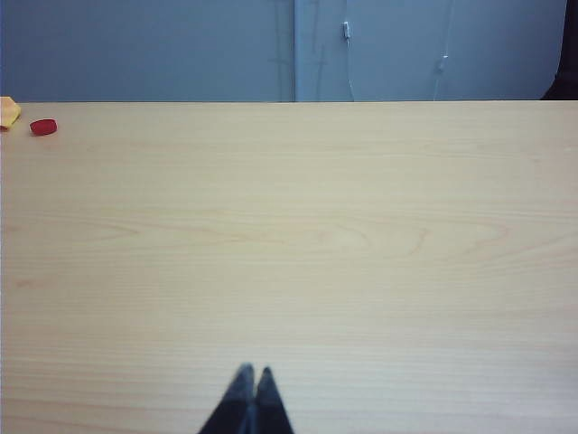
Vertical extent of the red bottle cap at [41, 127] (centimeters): 1.5
